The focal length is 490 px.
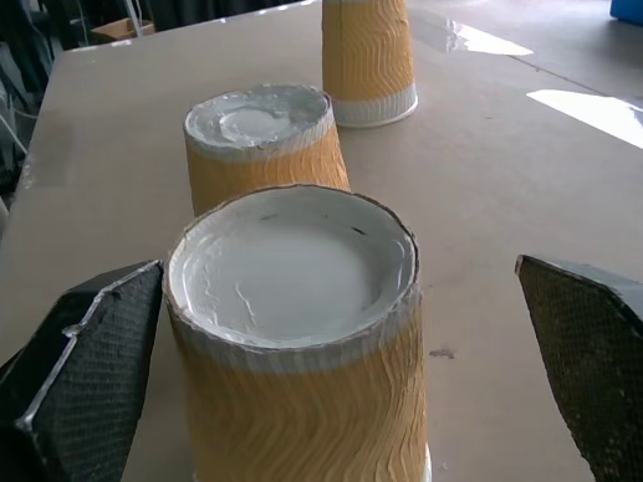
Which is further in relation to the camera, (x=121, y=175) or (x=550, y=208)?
(x=121, y=175)

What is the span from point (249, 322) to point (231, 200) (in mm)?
35

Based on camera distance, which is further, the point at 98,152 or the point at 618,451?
the point at 98,152

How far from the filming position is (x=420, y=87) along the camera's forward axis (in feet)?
1.23

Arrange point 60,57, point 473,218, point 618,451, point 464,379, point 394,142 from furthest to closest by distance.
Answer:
point 60,57 → point 394,142 → point 473,218 → point 464,379 → point 618,451

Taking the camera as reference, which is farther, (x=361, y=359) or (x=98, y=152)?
(x=98, y=152)

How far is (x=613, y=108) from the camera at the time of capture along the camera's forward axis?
32.0cm

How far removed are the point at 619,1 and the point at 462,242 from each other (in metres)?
0.37

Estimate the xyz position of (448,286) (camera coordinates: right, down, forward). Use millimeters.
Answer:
(52, 19, 207)

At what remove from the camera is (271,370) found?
81 millimetres

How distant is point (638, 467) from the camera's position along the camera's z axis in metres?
0.07

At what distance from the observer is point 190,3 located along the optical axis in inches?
41.47

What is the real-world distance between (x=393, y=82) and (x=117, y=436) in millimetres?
286

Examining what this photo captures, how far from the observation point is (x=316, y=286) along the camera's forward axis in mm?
95

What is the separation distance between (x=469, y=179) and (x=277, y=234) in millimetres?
189

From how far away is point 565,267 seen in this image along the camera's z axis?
0.290 feet

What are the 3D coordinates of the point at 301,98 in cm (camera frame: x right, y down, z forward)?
(-0.7, -4.9, 16.7)

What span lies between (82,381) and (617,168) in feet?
0.92

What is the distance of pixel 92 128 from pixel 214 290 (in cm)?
34.8

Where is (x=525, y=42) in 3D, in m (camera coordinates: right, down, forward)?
(0.181, -0.176, 0.434)

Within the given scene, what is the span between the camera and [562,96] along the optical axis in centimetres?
34.2

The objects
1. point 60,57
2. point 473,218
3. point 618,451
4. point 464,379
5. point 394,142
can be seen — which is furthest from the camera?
point 60,57

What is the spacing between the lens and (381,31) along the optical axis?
0.30 m
